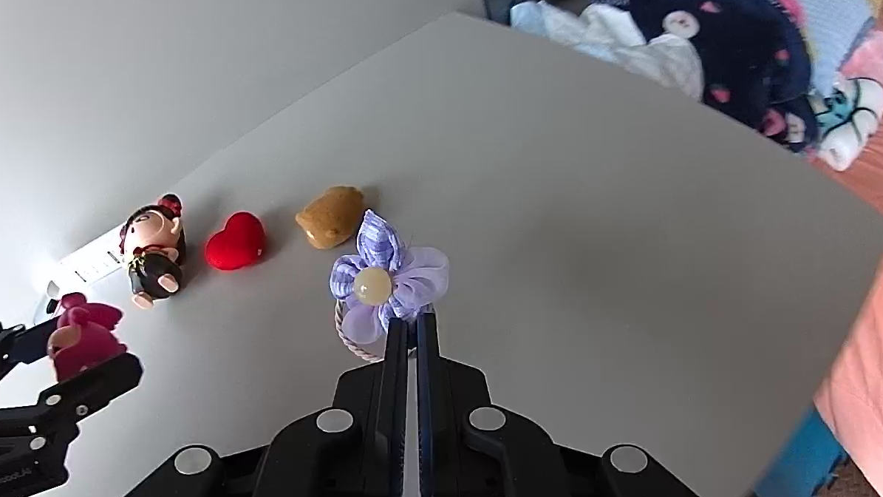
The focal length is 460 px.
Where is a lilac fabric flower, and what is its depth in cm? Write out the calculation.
Location: (417, 272)
Endpoints: (351, 339), (408, 248)
Span in pixels = sqrt((408 - 351)^2 + (339 - 248)^2) = 107 px
Physical span: about 3.3 cm
Depth = focal length * physical span / span in pixels = 460 * 3.3 / 107 = 14.2 cm
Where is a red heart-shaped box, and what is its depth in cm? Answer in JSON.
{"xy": [240, 245], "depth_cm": 30.2}
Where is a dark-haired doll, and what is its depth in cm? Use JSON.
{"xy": [154, 235], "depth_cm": 31.4}
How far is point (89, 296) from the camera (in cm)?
37.0
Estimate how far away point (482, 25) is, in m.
0.45
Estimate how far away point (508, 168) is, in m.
0.29
